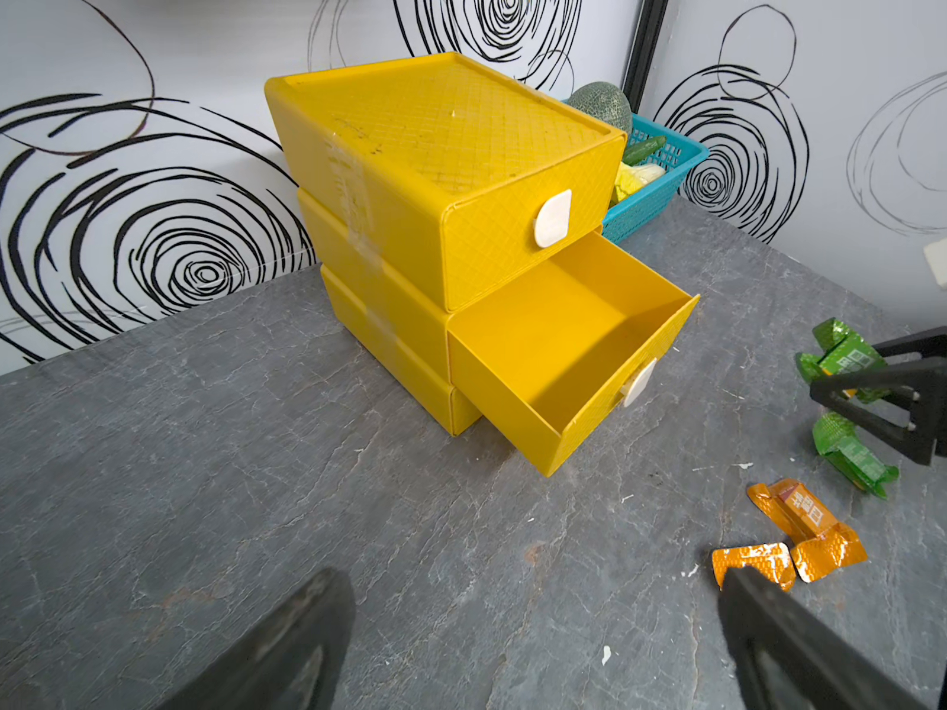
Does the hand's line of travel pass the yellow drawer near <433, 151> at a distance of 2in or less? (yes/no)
no
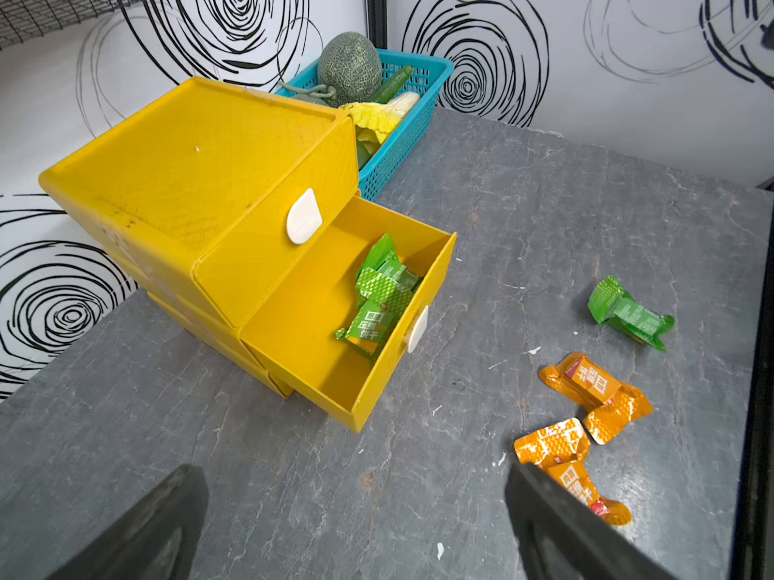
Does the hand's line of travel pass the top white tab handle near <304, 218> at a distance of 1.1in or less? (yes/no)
no
